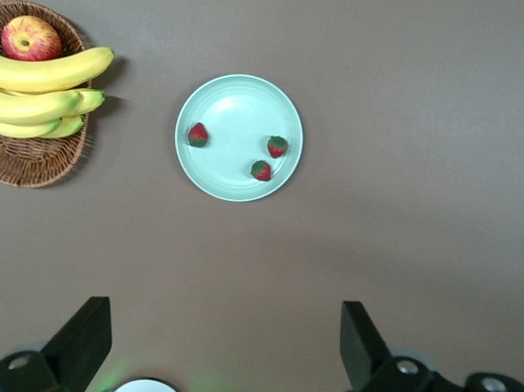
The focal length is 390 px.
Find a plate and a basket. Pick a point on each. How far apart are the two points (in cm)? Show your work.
Plate: at (242, 109), depth ~ 62.5 cm
Basket: at (19, 163), depth ~ 63.2 cm
Difference in the image plane ~ 37.1 cm
Depth difference = 63.2 - 62.5 = 0.7 cm
Distance = sqrt(difference in the image plane**2 + depth difference**2) = sqrt(37.1**2 + 0.7**2) = 37.1 cm
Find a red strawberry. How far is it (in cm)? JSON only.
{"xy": [260, 171], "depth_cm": 61.7}
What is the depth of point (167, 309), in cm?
68.8
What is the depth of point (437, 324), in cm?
69.3
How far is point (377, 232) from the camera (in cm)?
66.4
